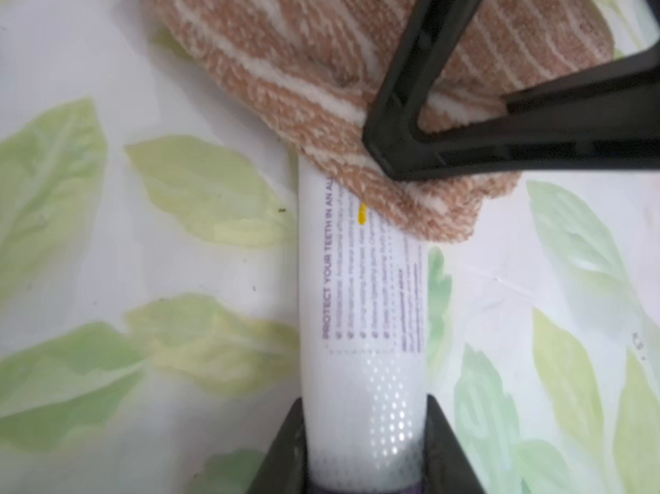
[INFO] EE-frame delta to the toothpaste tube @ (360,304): left: 0.3 cm, up: 3.3 cm and forward: 0.4 cm
